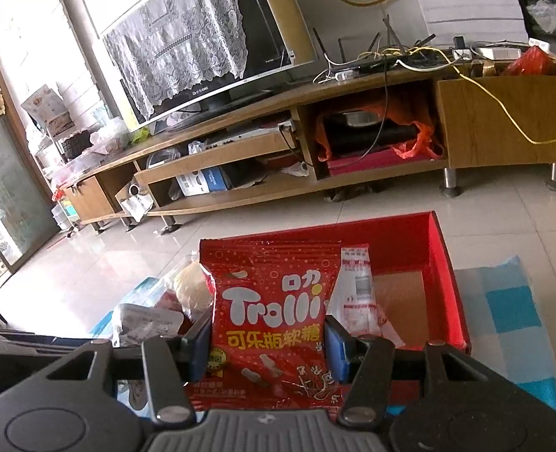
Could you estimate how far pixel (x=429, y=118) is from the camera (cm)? I'd say 79.8 centimeters.
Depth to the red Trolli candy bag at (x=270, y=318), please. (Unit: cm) About 13.1 centimeters from the camera.
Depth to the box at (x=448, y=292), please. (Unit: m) About 0.218 meters.
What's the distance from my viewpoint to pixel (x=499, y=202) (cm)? 73.9 centimeters, roughly.
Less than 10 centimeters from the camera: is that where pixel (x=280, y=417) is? Yep.
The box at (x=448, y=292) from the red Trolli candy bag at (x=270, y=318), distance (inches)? Approximately 6.4 inches.
